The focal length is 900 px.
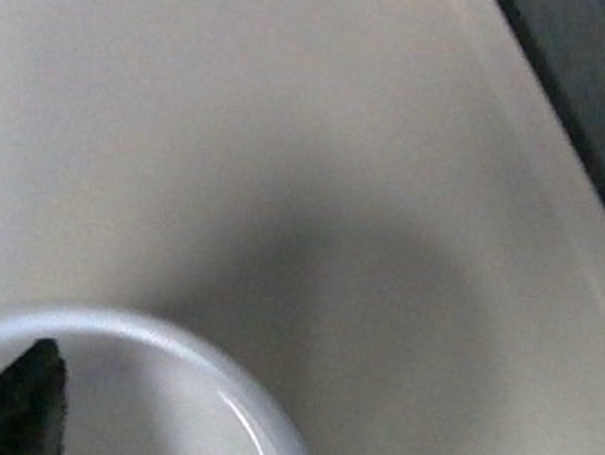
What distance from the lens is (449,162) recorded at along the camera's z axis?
0.300m

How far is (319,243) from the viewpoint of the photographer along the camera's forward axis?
0.950 ft

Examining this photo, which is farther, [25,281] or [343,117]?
[343,117]

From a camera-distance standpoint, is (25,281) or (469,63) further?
(469,63)

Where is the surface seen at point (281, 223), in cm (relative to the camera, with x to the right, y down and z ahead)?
(-0.7, -0.2, 29.1)

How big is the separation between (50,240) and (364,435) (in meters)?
0.115

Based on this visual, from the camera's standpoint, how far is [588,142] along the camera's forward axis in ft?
1.004

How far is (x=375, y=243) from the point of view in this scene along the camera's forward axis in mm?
291

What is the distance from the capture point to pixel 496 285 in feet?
0.951

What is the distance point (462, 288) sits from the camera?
0.948ft

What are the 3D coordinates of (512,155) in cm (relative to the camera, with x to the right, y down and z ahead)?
(7.1, -2.4, 30.1)

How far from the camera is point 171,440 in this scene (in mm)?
269

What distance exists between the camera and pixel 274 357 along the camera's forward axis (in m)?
0.278

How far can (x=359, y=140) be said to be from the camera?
11.84 inches

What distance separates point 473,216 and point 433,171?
0.020m

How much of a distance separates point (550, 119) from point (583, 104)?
17 millimetres

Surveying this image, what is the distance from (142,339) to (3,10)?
0.160 m

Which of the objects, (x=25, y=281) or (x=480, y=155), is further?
(x=480, y=155)

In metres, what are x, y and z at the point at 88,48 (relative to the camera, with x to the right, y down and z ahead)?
(-0.074, -0.062, 0.303)

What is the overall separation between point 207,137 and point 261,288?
5.4cm

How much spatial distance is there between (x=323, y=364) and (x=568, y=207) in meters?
0.095
